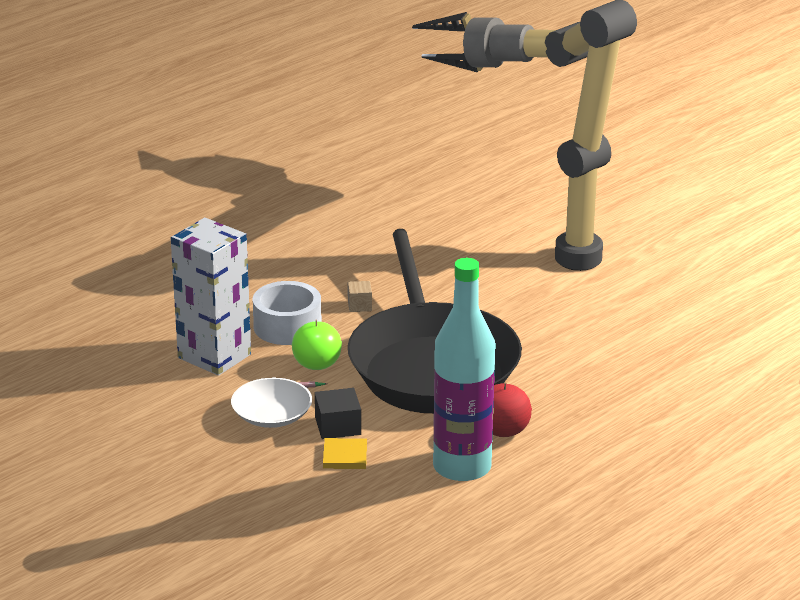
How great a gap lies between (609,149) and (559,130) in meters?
0.478

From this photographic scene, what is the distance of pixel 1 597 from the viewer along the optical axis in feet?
8.247

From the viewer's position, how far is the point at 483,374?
2641mm

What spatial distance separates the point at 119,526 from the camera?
8.637 feet

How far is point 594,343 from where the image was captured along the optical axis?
118.13 inches

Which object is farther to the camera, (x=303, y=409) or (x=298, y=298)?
(x=298, y=298)

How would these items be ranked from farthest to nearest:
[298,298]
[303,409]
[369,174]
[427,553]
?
1. [369,174]
2. [298,298]
3. [303,409]
4. [427,553]

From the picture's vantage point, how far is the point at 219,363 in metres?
2.916

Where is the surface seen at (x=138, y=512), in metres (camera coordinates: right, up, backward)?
(-0.329, -0.267, -2.657)

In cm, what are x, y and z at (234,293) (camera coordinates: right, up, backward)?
(-22.6, 0.9, -289.3)

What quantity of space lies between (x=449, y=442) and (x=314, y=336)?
30.7cm

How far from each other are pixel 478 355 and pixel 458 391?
57 millimetres

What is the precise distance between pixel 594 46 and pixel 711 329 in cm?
43.9

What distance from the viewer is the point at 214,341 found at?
2898 millimetres

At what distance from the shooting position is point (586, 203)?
10.264 ft

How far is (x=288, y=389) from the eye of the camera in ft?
9.413
